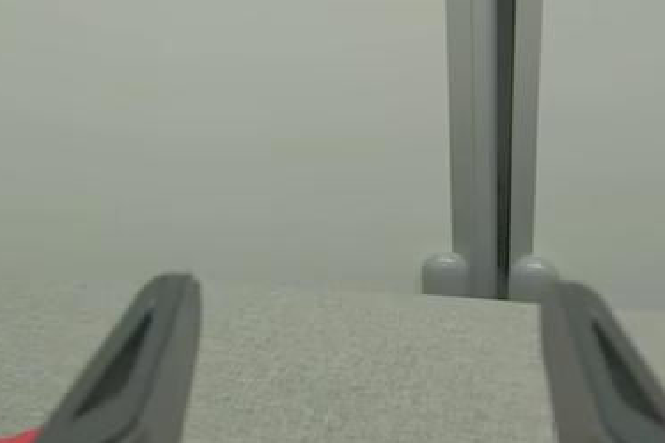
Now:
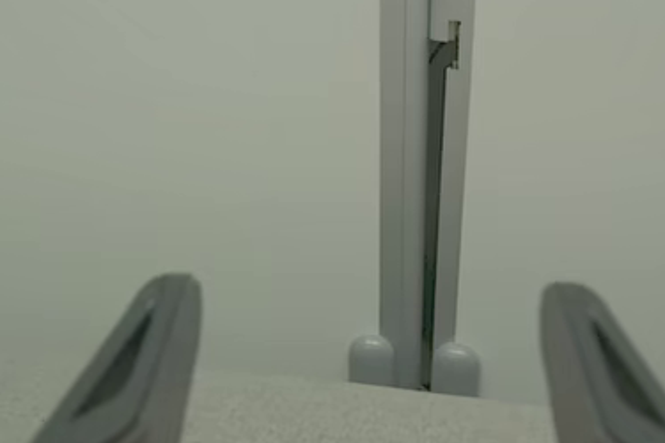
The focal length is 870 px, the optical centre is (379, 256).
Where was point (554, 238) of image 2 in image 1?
[629, 150]
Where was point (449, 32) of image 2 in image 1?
out of view
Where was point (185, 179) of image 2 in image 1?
[245, 101]
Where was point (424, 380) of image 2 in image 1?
[502, 290]
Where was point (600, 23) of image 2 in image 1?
out of view
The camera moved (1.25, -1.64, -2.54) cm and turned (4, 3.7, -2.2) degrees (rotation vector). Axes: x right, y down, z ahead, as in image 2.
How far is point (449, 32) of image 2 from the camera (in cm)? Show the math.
Same point in image 1: out of view, so can't triangulate
Estimated depth ≈ 62.5 cm
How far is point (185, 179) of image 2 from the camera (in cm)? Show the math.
Same point in image 1: (245, 101)
Lens distortion: small
Corrected for the turn = (245, 101) rotated by (-4, -3.7, 2.2) degrees = (193, 155)
Disparity in y = 155 - 179 = -24 px
Pixels from centre = 155 - 256 = -101 px
Depth = (focal length * move down - pixels from centre * move ahead) / disparity = (870 * (-1.64) - (-101) * (-2.54)) / (-24) = (-1426.8 - 256.54) / (-24) = -1683.34 / (-24) = 70.1 cm
